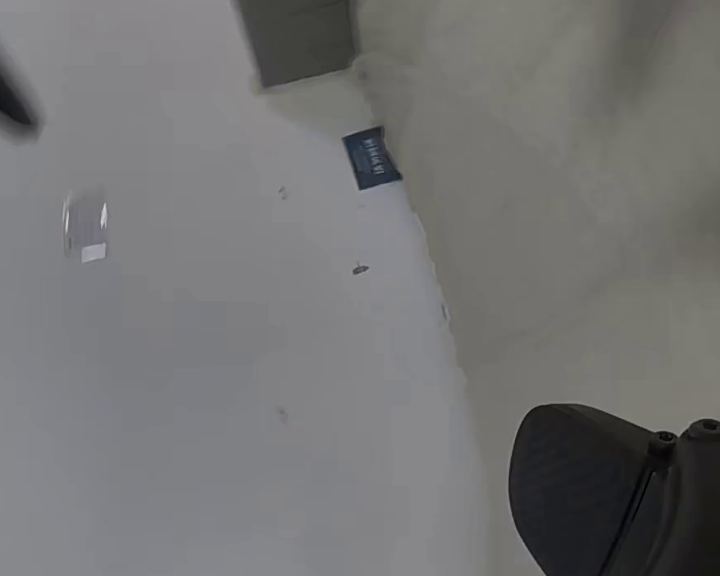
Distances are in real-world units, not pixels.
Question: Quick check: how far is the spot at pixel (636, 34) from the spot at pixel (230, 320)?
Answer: Best guess: 1.13 meters.

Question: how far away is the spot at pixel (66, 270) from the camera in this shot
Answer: It's about 1.22 meters away.

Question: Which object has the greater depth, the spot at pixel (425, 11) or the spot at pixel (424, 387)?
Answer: I think the spot at pixel (424, 387).

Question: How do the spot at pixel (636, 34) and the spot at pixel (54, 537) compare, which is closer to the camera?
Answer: The spot at pixel (636, 34) is the nearer one.

